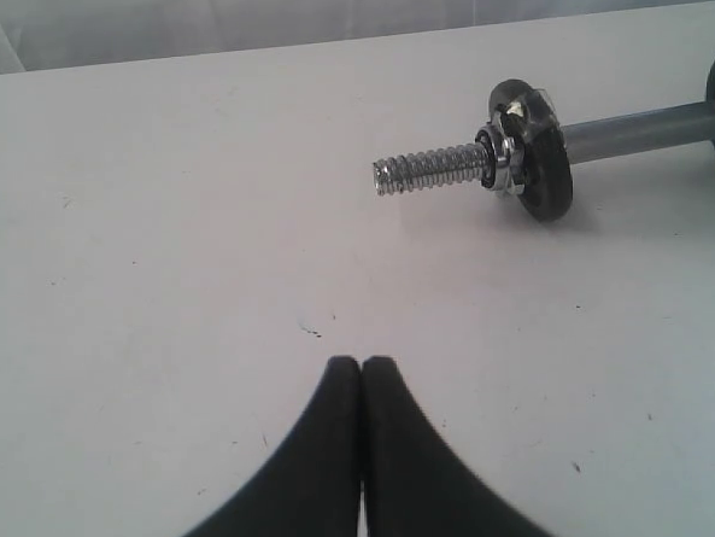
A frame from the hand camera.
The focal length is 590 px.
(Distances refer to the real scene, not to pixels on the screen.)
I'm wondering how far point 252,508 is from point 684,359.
28.5 centimeters.

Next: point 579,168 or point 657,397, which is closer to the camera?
Point 657,397.

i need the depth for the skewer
I can't answer that: there isn't a skewer in the photo.

